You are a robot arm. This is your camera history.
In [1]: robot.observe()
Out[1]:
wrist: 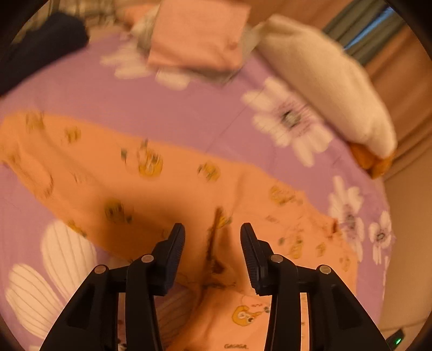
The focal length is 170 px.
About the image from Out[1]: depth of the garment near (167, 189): 163 millimetres.
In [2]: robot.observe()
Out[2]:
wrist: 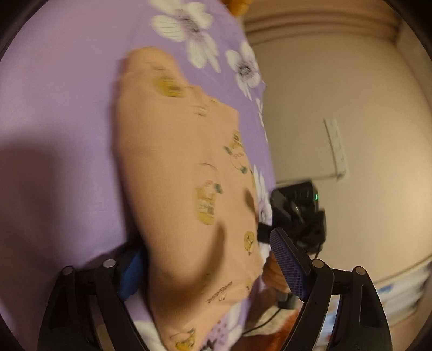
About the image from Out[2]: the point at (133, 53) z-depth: 86 millimetres.
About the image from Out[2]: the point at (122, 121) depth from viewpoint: 80 millimetres.
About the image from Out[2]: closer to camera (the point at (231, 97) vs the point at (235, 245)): The point at (235, 245).
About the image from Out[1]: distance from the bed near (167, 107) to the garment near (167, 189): 131 millimetres.
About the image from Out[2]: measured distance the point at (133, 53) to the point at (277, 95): 1173 millimetres.
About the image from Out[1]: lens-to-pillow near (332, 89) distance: 264 millimetres.
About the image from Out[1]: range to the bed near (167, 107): 217 millimetres.
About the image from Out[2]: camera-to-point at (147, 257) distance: 88 millimetres.
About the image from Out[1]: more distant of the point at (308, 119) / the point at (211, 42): The point at (308, 119).
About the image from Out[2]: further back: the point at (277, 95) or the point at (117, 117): The point at (277, 95).
